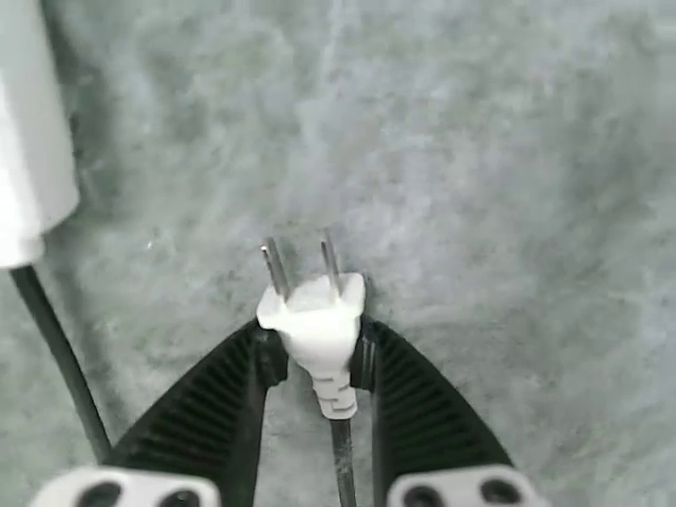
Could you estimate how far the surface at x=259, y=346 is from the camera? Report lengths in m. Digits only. 0.113
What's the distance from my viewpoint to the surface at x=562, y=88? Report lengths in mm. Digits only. 113
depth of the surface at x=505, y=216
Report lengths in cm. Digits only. 12.5
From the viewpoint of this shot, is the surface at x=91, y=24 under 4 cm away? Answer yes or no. No.
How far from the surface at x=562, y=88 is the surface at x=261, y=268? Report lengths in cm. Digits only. 8.5
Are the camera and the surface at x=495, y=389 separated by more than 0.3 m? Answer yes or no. No.
